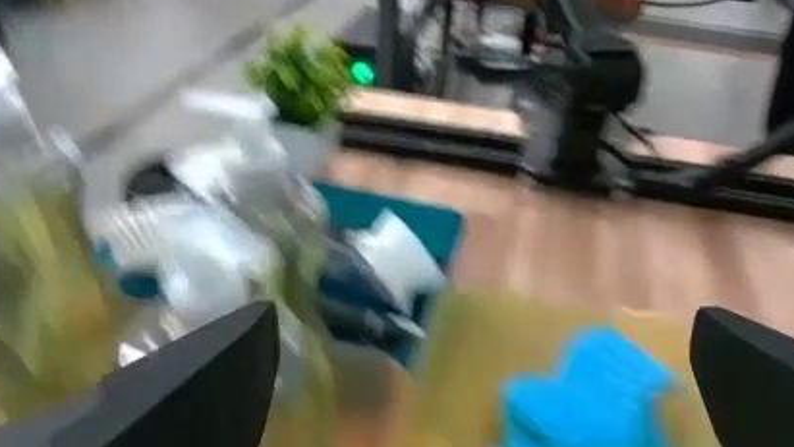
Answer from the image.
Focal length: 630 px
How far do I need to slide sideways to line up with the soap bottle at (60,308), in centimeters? left by 22.4 cm
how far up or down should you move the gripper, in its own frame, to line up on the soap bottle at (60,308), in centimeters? down by 10.5 cm
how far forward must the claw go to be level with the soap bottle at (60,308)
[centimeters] 21.4 cm
